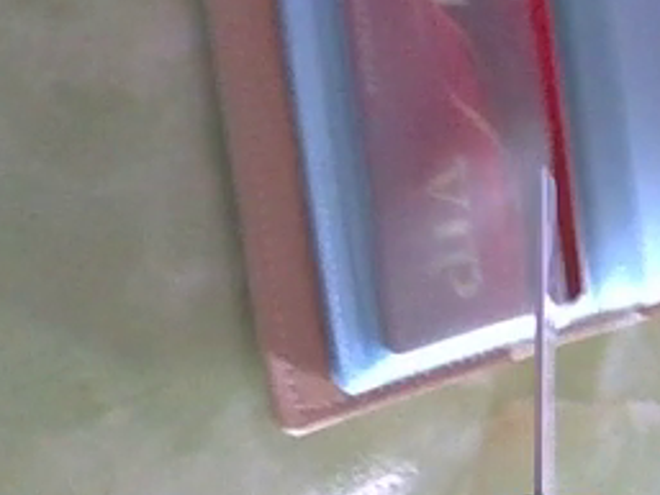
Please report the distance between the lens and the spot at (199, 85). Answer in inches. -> 7.6 in
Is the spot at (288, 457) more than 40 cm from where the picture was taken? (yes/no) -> No
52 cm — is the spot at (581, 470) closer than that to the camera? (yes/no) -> Yes
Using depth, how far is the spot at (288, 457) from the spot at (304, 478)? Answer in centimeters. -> 0.6 cm
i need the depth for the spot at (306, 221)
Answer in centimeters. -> 19.6 cm
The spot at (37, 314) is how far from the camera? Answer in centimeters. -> 18.1 cm
